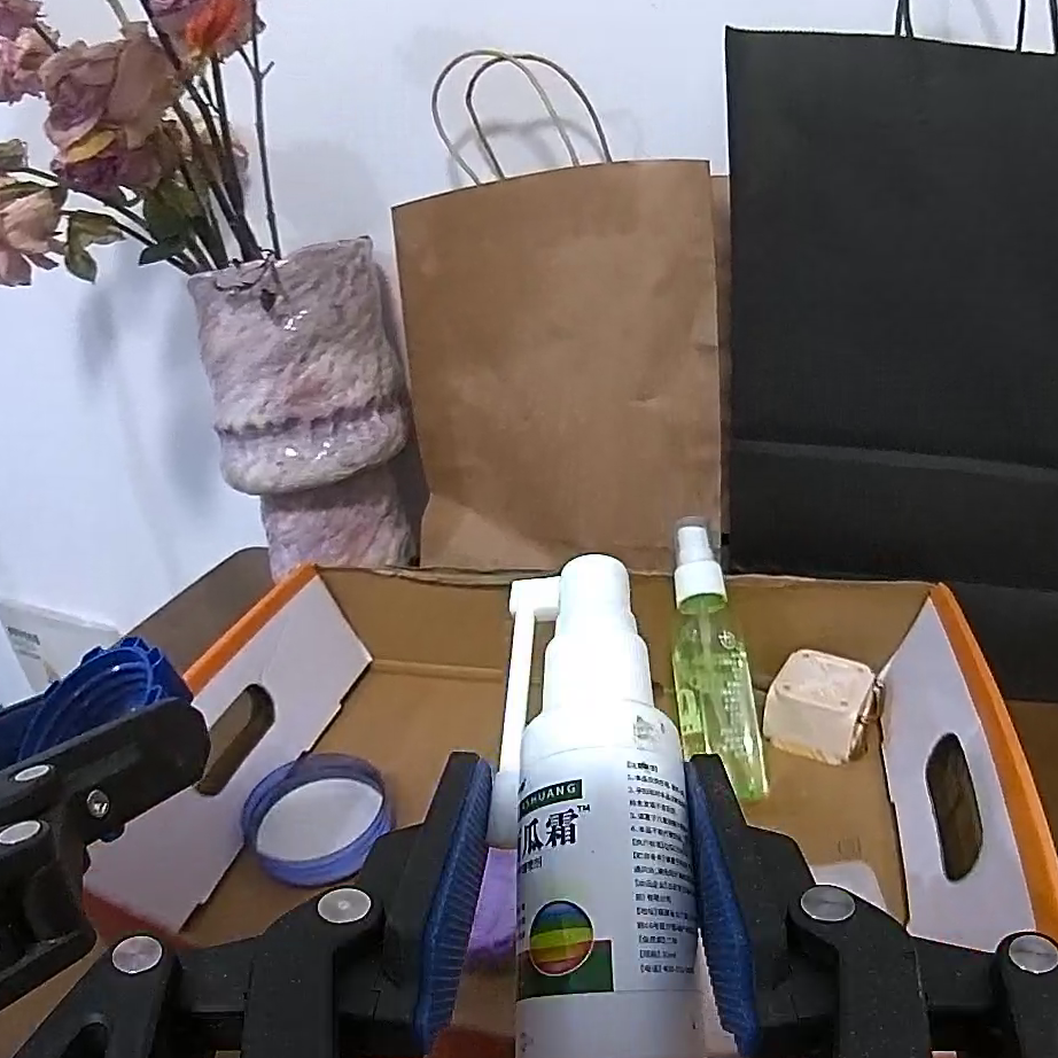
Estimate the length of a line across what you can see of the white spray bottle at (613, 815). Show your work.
True size: about 2.6 cm
Edges: (516, 822), (688, 810)
Size in the image = sqrt((688 - 516)^2 + (822 - 810)^2) = 172 px
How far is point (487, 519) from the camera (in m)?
0.438
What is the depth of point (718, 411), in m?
0.359
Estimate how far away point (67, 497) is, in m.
0.680
